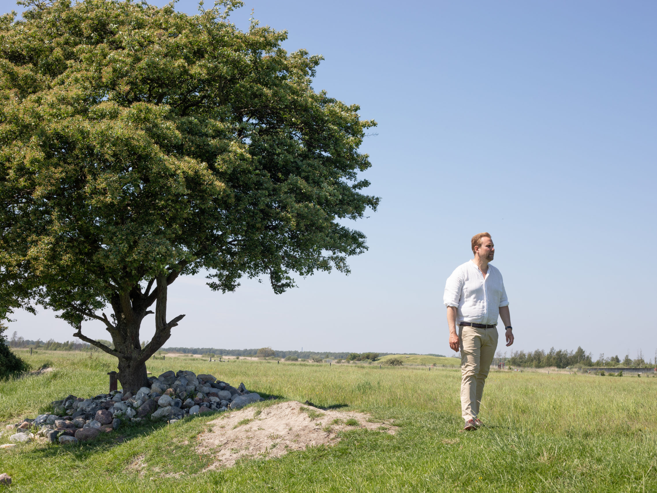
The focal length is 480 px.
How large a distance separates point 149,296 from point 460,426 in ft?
41.7

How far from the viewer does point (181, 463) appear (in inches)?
367

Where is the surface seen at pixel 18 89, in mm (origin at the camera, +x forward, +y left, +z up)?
(14313, 9309, 4727)

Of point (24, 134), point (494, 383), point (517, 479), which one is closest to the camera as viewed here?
point (517, 479)

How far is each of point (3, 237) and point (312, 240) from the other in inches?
324

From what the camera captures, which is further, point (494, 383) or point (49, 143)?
point (494, 383)

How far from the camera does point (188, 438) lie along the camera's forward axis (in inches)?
419

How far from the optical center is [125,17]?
15021 millimetres

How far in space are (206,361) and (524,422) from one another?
57119 millimetres

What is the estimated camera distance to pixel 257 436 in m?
9.71

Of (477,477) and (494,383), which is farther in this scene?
(494,383)

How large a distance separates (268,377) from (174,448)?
19.6m

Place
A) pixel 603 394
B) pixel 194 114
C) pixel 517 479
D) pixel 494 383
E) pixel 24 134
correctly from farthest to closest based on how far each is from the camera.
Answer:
pixel 494 383 > pixel 603 394 > pixel 194 114 > pixel 24 134 > pixel 517 479

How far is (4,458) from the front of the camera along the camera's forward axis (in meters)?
11.9

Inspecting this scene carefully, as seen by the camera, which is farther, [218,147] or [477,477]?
[218,147]

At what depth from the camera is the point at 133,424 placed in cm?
1380

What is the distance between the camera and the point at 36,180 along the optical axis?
12033mm

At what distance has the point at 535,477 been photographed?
4977 millimetres

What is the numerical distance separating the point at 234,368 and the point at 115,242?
33.0 metres

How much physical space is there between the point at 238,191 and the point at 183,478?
28.0 feet

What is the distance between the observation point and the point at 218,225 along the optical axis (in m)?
13.8

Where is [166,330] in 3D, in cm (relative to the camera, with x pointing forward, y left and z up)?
(1657, 565, -293)

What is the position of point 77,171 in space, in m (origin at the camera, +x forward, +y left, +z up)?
(12.48, 6.59, 1.96)
